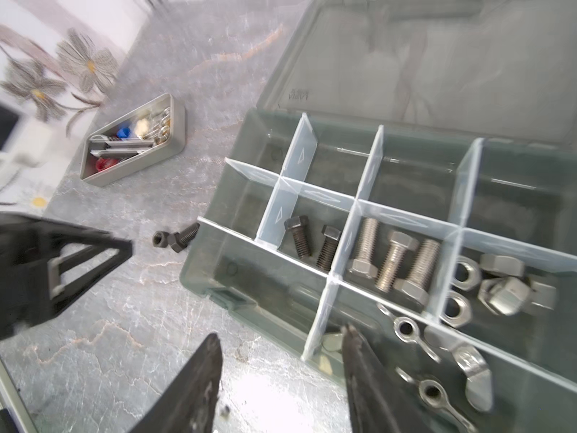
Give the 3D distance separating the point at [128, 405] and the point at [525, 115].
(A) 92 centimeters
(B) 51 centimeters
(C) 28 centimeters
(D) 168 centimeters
(B) 51 centimeters
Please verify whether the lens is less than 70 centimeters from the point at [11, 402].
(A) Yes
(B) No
(A) Yes
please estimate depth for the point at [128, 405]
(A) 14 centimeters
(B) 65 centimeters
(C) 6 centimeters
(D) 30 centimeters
(D) 30 centimeters
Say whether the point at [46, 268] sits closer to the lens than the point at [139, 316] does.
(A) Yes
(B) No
(A) Yes
